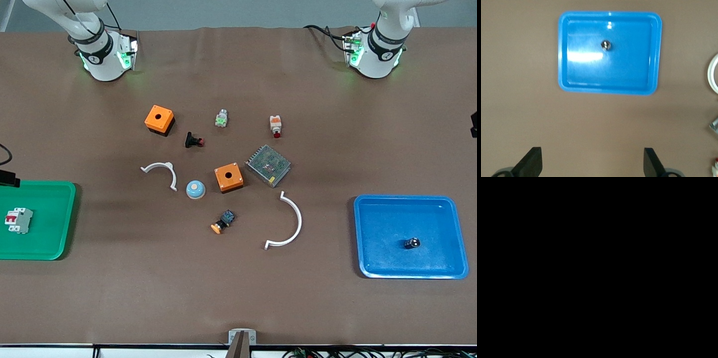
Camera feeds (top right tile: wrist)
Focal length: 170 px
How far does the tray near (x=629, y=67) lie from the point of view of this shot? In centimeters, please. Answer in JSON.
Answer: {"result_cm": 59.5}
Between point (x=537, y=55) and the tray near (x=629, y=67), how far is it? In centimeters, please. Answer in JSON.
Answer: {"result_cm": 32.8}
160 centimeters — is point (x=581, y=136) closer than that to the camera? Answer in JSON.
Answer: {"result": true}
